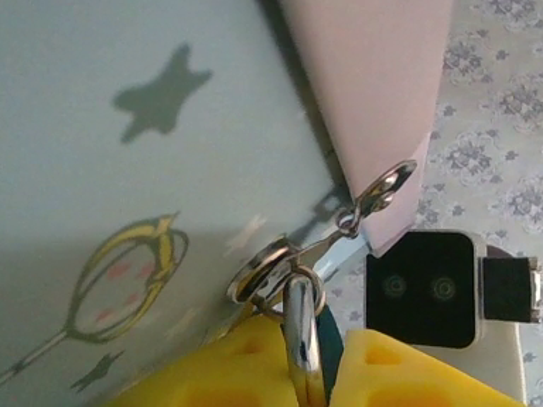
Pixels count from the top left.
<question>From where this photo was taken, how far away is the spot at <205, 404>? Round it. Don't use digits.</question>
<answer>Seven centimetres</answer>
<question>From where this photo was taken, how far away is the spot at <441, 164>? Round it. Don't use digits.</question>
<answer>Sixty-two centimetres</answer>
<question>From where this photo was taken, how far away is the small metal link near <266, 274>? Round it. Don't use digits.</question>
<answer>Eight centimetres</answer>
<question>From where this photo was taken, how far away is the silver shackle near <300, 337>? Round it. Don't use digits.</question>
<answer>Seven centimetres</answer>
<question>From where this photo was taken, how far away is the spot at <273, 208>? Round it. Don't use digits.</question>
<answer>Seven centimetres</answer>
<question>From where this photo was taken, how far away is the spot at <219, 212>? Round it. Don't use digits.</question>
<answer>Six centimetres</answer>
